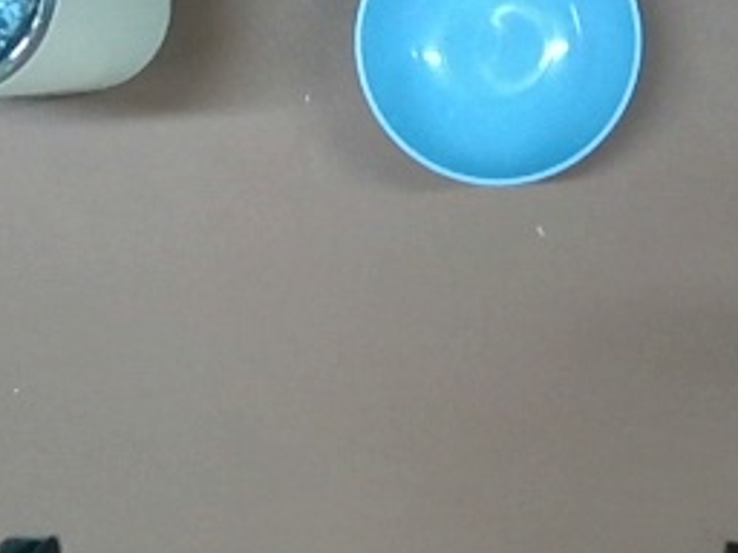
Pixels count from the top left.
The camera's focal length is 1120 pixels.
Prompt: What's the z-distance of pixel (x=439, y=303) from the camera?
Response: Approximately 59.7 centimetres

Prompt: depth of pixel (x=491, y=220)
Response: Approximately 58.6 centimetres

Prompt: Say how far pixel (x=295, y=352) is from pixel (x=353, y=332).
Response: Approximately 3.3 centimetres

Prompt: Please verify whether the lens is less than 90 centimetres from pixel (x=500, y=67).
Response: Yes

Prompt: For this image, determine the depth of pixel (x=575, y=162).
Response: Approximately 53.3 centimetres

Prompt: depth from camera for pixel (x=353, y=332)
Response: Approximately 60.4 centimetres

